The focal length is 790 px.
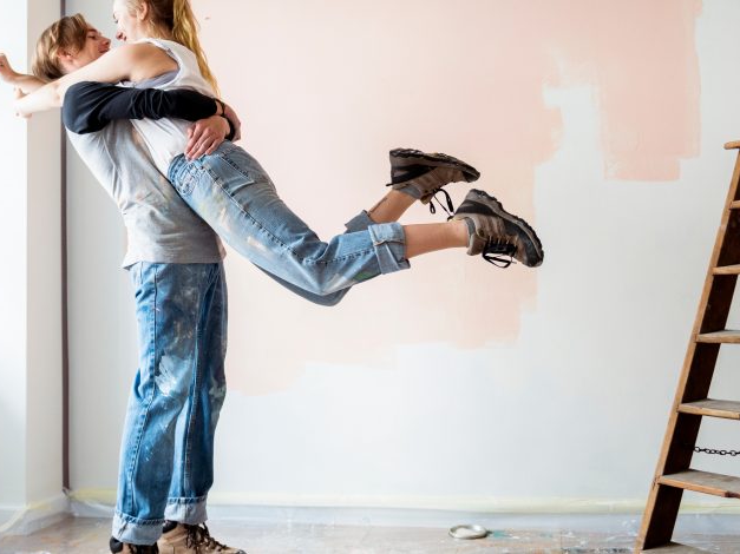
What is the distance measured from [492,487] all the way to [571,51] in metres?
1.57

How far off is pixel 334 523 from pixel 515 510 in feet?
2.11

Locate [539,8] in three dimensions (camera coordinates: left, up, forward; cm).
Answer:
(-61, 96, 282)

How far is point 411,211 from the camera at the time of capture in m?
2.87

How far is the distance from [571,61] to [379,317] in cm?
114

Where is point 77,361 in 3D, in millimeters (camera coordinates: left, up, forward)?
(1143, -329, 3088)

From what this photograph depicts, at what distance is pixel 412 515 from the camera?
281 centimetres

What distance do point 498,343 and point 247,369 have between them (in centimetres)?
94

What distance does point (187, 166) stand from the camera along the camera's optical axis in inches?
73.5

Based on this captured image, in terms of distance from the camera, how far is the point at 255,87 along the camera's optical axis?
3.00 meters

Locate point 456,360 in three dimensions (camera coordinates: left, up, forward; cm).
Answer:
(-31, -30, 283)

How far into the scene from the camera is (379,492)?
9.36 feet

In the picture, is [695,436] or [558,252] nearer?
[695,436]

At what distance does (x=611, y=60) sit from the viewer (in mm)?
2774

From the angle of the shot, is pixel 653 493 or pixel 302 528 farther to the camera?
pixel 302 528

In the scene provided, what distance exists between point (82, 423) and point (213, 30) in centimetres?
161

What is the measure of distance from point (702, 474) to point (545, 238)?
3.19 ft

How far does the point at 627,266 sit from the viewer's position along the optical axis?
108 inches

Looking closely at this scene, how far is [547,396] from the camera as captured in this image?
9.06 ft

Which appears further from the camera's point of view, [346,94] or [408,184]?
[346,94]

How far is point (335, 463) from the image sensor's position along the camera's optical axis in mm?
2885
